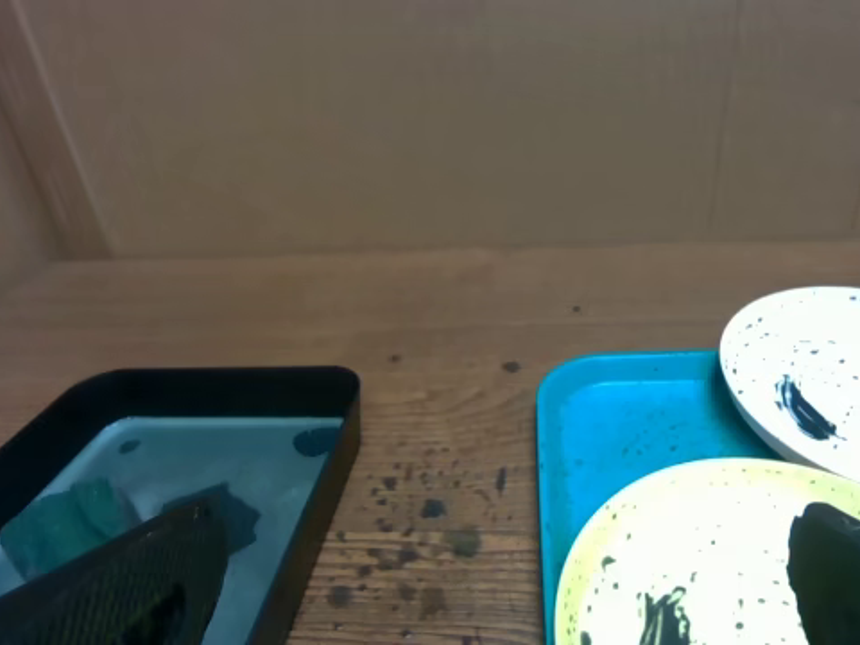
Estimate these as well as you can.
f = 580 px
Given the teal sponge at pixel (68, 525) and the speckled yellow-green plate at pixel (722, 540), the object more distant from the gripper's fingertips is the teal sponge.
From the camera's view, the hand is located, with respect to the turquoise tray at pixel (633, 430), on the left.
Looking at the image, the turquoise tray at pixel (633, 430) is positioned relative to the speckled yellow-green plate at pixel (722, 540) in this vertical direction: up.
